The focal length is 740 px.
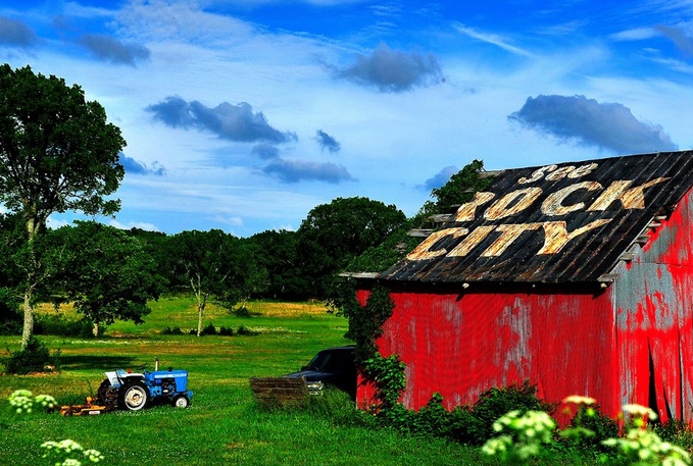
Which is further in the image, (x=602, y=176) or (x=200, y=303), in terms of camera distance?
(x=200, y=303)

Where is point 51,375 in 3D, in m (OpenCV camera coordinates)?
(-12.64, 6.13, 31.33)

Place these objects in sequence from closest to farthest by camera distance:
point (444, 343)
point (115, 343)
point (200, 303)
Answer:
point (444, 343), point (115, 343), point (200, 303)

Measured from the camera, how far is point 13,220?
4312 centimetres

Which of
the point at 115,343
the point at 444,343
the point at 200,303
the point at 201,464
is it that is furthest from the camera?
the point at 200,303

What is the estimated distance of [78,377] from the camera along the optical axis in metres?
30.3

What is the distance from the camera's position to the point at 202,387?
28765mm

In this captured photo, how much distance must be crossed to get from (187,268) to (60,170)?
126ft

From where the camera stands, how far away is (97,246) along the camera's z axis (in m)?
32.8

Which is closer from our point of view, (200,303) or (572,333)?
(572,333)

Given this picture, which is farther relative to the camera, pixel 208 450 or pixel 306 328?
pixel 306 328

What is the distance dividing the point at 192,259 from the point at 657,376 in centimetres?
6164

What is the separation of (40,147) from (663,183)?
29177mm

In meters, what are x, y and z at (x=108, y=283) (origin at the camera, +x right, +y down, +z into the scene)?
(-10.50, 2.27, 32.50)

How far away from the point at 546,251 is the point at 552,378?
3.19 metres

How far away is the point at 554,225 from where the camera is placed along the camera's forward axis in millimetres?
19153

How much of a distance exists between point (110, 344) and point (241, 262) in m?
23.3

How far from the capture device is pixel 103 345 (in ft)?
171

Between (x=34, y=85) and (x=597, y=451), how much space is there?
32.0m

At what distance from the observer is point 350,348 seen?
2353cm

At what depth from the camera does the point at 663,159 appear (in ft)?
67.3

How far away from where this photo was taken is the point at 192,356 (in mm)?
45593

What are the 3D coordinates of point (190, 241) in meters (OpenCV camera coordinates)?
(-15.81, 0.86, 74.72)
